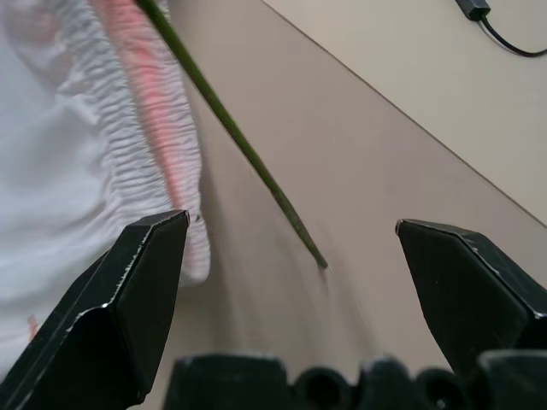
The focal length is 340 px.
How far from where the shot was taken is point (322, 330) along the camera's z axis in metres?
0.170

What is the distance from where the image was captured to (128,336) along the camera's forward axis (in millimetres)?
60

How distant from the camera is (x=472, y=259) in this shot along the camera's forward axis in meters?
0.068

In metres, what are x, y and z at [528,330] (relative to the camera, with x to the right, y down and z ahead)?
(0.045, 0.022, 0.058)

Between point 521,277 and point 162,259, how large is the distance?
7.3 cm

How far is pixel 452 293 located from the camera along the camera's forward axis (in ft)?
0.246

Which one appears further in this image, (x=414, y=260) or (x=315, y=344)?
(x=315, y=344)

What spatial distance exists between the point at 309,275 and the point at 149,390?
0.393 ft

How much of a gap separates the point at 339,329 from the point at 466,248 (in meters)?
0.115

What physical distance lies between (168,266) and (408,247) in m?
0.067

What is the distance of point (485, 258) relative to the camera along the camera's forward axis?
0.067m

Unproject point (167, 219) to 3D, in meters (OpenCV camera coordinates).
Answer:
(-0.026, 0.004, 0.086)

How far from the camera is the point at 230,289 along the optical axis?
0.571 ft

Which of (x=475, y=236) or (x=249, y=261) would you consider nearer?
(x=475, y=236)

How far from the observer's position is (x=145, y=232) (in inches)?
2.89

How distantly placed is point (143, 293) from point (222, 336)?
0.108 meters

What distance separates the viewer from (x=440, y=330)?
0.265 feet

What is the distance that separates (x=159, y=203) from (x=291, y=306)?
0.088 m

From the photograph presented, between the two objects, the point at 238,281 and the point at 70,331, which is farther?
the point at 238,281

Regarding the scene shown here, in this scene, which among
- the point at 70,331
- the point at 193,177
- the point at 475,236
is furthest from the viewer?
the point at 193,177

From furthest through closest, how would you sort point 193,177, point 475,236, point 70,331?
point 193,177 > point 475,236 > point 70,331

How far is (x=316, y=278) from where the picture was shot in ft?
0.585

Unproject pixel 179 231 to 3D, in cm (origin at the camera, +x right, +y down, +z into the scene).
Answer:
(-2.5, 0.8, 9.5)
